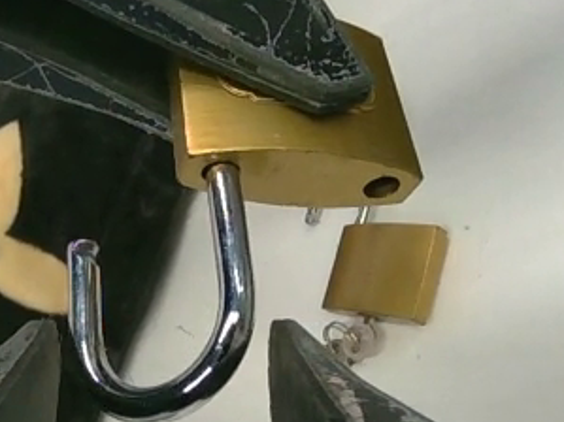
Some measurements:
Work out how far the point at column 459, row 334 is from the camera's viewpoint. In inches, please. That's 13.0 in.
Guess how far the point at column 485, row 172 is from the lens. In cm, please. Maybe 35.0 cm.
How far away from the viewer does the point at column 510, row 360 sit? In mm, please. About 308 mm from the camera.
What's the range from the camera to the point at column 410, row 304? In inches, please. 13.2 in from the camera.
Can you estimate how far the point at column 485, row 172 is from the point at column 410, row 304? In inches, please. Roughly 2.8 in.
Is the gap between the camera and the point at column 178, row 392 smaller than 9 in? yes
